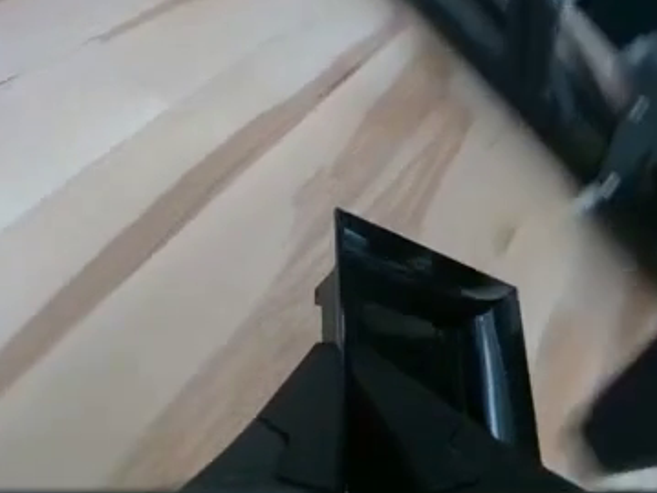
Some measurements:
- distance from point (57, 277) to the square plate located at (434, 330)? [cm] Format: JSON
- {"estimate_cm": 14.4}
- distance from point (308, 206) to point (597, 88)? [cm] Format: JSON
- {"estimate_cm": 28.5}
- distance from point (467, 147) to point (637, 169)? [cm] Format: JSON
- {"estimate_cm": 12.6}
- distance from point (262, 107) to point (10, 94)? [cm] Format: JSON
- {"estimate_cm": 11.6}
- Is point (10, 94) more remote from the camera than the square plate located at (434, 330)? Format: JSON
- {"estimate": true}
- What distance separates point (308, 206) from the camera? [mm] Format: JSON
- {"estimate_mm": 287}
